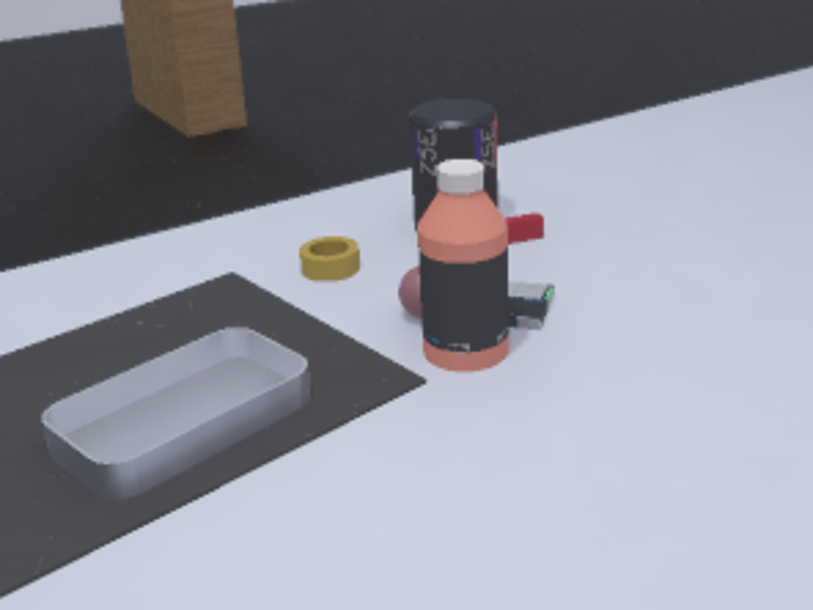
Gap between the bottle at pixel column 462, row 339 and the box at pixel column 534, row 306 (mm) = 8
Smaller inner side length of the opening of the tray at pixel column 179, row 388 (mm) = 84
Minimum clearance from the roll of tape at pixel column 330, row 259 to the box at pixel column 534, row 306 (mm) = 128
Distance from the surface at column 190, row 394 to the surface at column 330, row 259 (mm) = 186
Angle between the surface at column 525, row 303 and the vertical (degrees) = 88
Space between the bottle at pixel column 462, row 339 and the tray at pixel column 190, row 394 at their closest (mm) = 86
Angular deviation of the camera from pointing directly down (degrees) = 63
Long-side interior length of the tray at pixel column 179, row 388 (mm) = 144
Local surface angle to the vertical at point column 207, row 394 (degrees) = 90
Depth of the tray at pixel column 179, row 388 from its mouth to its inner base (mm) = 22
